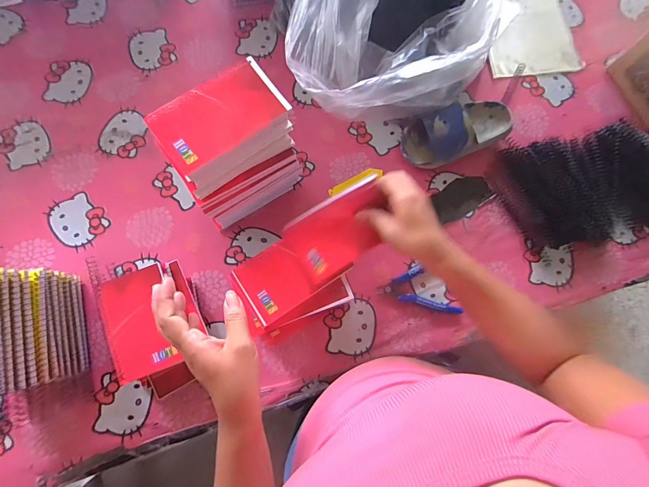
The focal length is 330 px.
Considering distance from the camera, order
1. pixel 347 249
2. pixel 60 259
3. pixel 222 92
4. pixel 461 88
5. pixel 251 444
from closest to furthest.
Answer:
1. pixel 251 444
2. pixel 222 92
3. pixel 347 249
4. pixel 60 259
5. pixel 461 88

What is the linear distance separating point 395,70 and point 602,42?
0.483 meters

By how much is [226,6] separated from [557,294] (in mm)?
729

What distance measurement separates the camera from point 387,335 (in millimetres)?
471

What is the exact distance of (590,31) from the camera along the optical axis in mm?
639

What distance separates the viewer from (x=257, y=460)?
0.986 feet

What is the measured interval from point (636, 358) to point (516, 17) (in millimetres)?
1462

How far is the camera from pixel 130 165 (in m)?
0.519

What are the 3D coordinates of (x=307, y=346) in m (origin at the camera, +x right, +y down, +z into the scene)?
(-0.024, 0.143, 0.463)

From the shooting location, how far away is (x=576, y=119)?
1.804ft

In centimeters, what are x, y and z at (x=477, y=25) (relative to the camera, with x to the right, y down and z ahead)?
(21.1, -30.0, 45.7)

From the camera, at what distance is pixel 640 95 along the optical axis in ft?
1.837

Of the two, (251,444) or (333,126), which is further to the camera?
(333,126)

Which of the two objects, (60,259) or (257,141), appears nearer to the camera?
(257,141)

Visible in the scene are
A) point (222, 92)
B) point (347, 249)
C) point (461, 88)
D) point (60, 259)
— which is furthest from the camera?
point (461, 88)

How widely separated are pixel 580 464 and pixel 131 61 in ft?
2.427

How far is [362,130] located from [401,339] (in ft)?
1.098

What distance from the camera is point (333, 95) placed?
0.441 metres

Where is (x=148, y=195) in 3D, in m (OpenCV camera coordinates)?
(-0.270, -0.074, 0.509)

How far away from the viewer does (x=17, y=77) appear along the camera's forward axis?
542 millimetres

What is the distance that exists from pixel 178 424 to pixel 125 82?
1.768 feet

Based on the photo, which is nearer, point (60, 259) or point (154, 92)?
point (60, 259)

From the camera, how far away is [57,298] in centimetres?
42.0
